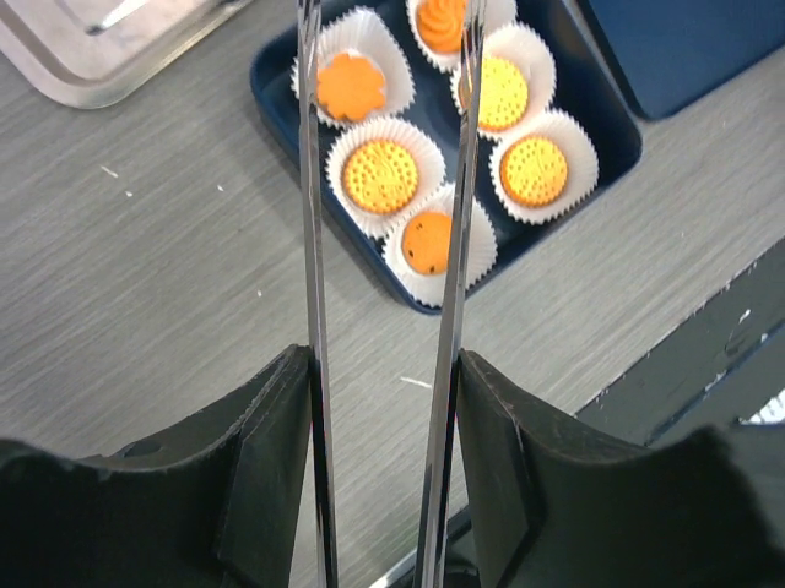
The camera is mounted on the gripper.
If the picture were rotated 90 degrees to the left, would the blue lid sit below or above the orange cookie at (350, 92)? above
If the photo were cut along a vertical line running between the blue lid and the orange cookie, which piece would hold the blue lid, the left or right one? right
